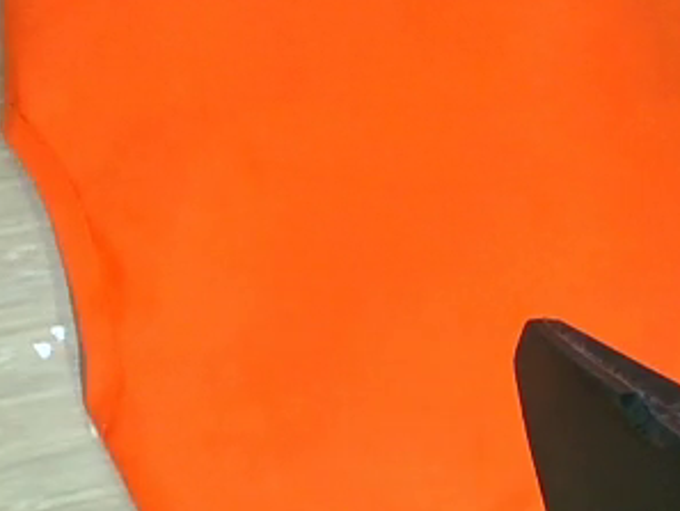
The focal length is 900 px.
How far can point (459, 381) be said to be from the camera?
0.467 metres

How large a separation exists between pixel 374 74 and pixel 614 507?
1.085 feet

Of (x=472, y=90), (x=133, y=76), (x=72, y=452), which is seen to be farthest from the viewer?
(x=472, y=90)

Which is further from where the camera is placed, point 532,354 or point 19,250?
point 19,250

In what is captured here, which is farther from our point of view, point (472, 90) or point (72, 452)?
point (472, 90)

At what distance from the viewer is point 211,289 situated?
41.3cm

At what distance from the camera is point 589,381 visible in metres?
0.119

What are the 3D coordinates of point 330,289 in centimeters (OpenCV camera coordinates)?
(-0.5, 1.6, 43.7)

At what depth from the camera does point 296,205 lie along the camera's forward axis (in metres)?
0.422

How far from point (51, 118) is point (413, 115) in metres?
0.169

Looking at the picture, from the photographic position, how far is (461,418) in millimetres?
470

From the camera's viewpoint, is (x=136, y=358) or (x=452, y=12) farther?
(x=452, y=12)

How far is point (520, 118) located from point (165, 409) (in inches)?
8.78

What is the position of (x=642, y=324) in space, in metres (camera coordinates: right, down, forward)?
(0.156, 0.035, 0.479)

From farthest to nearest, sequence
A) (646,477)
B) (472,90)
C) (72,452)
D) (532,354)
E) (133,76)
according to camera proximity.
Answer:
(472,90) → (72,452) → (133,76) → (532,354) → (646,477)

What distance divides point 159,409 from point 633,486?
12.84 inches

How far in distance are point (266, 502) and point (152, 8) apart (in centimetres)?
24.0

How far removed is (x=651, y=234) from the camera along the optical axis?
0.476 metres

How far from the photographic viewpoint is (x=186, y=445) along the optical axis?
1.373 ft

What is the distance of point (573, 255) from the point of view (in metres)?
0.471

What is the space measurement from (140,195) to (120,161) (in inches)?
0.70

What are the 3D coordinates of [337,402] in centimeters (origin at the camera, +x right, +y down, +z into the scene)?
(-0.2, 7.2, 44.8)

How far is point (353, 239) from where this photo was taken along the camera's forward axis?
436mm
